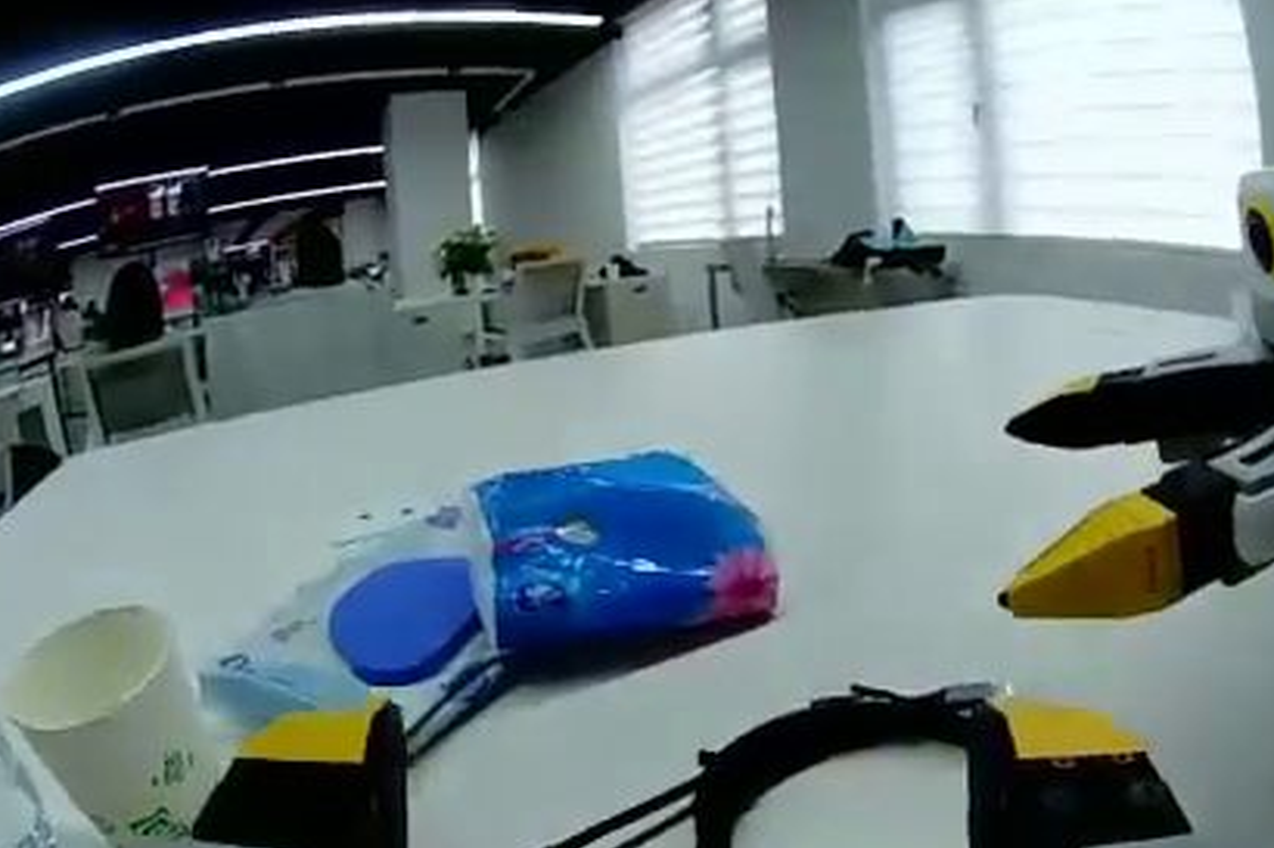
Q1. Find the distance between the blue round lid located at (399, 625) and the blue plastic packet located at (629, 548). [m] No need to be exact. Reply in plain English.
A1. roughly 0.12 m

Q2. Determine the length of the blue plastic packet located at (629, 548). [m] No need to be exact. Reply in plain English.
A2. It comes to about 0.12 m.

